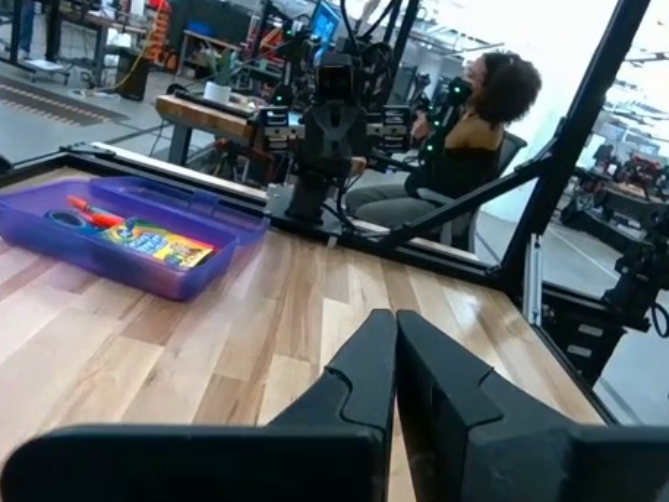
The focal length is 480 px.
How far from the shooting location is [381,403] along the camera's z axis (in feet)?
0.207

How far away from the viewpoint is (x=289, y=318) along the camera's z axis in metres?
0.504

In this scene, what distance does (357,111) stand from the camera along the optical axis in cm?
65.5

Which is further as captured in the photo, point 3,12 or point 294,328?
point 3,12

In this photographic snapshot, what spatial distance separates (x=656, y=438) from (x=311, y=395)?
0.042 meters

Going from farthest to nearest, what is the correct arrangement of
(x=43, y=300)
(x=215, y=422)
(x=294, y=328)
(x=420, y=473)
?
(x=294, y=328) > (x=43, y=300) > (x=215, y=422) > (x=420, y=473)

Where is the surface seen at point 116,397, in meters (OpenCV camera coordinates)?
(-0.151, 0.102, 0.335)

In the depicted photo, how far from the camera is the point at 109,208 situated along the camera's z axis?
1.880 ft

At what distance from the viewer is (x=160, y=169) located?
0.805 metres

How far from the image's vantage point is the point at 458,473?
0.202 ft

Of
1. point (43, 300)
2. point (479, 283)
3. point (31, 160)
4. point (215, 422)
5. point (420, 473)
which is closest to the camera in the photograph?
point (420, 473)

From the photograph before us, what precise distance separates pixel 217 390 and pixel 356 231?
1.462 ft

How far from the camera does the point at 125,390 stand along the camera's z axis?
343 mm

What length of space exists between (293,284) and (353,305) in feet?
0.253

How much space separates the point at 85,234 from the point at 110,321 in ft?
0.341

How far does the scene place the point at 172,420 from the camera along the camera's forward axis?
0.329 metres

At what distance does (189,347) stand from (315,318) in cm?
15.0

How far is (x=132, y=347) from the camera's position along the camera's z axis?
38.7cm

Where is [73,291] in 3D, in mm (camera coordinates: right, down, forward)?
(-233, 37, 435)

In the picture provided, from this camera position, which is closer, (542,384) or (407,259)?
(542,384)

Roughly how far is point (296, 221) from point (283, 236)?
3.8 centimetres

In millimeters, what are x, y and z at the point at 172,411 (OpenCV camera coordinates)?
(-113, 113, 336)

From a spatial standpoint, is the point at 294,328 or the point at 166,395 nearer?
the point at 166,395
